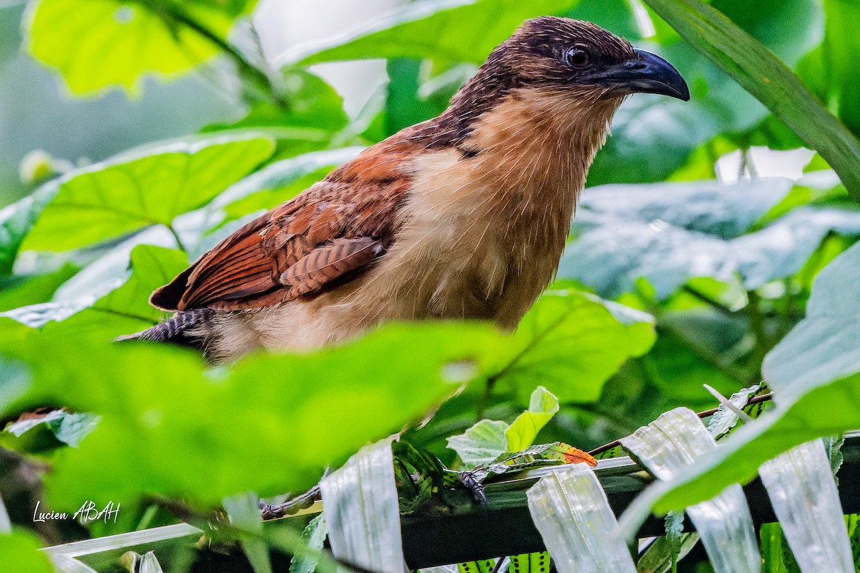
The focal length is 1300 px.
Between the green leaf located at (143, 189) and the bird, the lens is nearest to the bird.
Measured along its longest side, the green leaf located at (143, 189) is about 0.13 m.
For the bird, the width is 0.09 m.
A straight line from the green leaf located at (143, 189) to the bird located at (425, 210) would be 0.16 m long.
